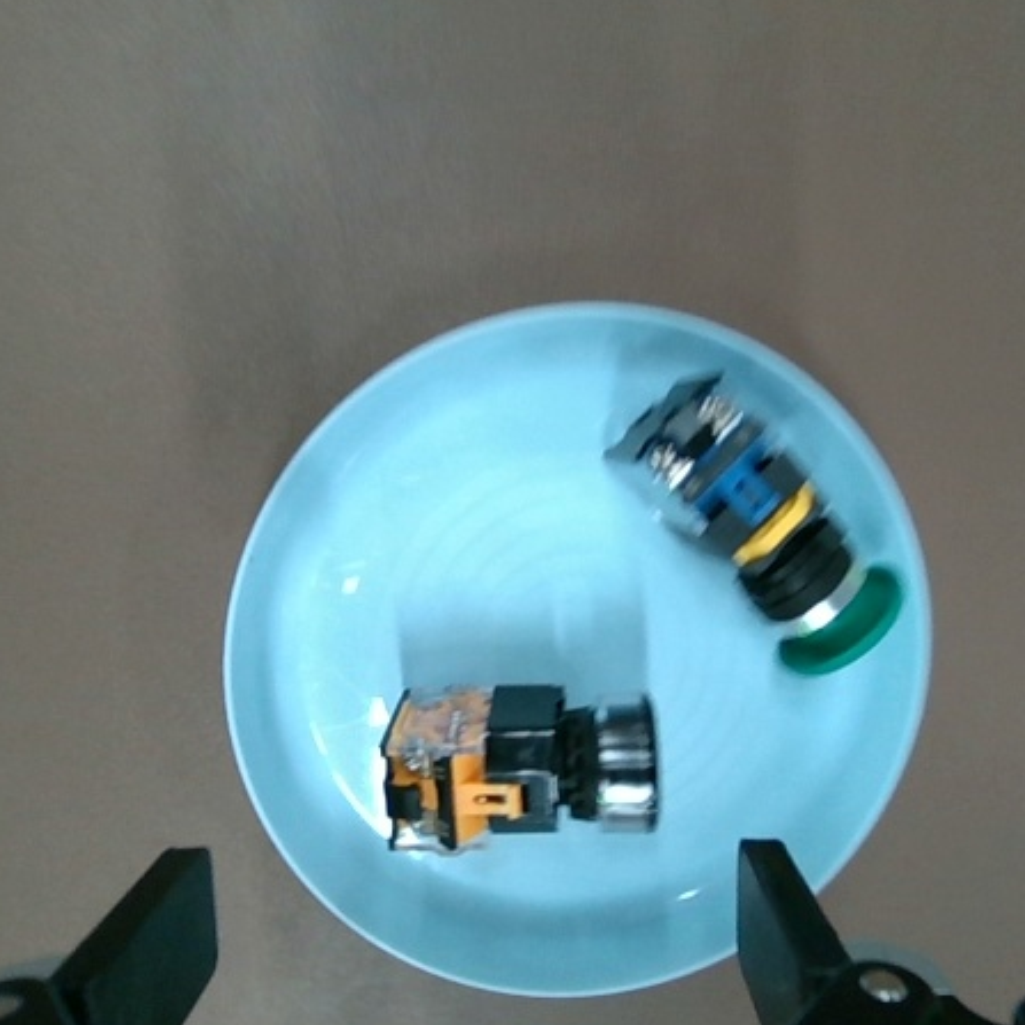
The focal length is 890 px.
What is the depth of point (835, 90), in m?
0.23
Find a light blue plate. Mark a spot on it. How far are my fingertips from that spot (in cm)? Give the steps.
Where the fingertips would meet: at (481, 864), depth ≈ 16.4 cm
Light blue plate: at (450, 535), depth ≈ 23.8 cm
Forward = object depth - fingertip depth = 23.8 - 16.4 = 7.4 cm
Right of the fingertips ≈ -1.3 cm
Down from the fingertips ≈ -6.0 cm
Straight-line distance = √(forward² + right² + down²) = √(7.4² + (-1.3)² + (-6.0)²) = 9.6 cm
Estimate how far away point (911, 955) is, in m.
0.27
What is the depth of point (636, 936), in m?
0.25
